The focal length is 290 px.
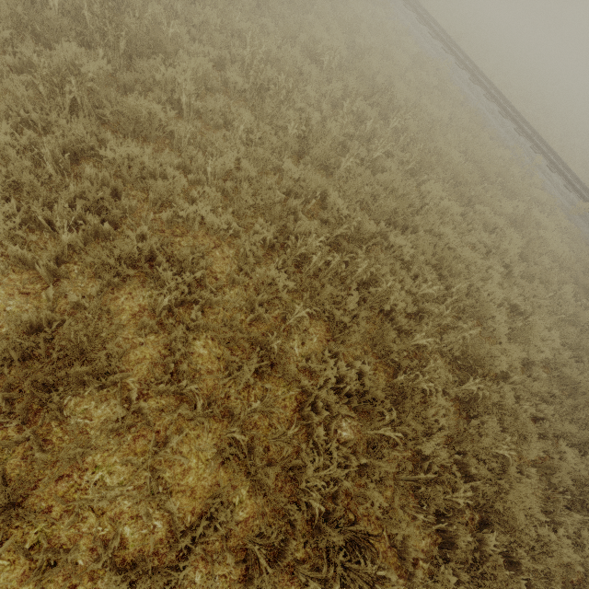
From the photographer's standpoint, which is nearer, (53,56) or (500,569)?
(500,569)

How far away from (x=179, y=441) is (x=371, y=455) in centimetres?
233

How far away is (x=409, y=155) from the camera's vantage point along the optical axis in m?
7.16

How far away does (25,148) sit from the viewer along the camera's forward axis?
12.3 ft

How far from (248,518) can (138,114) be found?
17.4 feet

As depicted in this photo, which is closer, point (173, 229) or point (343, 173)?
point (173, 229)

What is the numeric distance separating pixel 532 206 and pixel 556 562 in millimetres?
10837

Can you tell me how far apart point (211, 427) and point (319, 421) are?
4.54 feet

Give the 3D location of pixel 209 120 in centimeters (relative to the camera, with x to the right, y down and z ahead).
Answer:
(-157, -321, 542)

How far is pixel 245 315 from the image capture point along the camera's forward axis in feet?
13.3

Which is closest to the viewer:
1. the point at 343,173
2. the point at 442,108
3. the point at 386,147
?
the point at 343,173

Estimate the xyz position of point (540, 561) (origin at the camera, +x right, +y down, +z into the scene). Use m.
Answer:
(3.22, 3.50, 3.86)

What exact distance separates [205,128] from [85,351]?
4.40 meters

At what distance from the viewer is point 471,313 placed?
6000 millimetres

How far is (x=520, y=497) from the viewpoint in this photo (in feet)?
13.6

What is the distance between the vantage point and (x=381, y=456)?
3850mm

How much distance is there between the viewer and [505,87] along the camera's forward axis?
57.2 ft

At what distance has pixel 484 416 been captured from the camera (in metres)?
4.44

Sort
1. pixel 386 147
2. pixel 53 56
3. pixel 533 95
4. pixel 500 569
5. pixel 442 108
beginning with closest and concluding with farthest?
pixel 500 569 → pixel 53 56 → pixel 386 147 → pixel 442 108 → pixel 533 95

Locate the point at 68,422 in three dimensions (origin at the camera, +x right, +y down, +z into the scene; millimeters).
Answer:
(-2108, 1198, 2748)
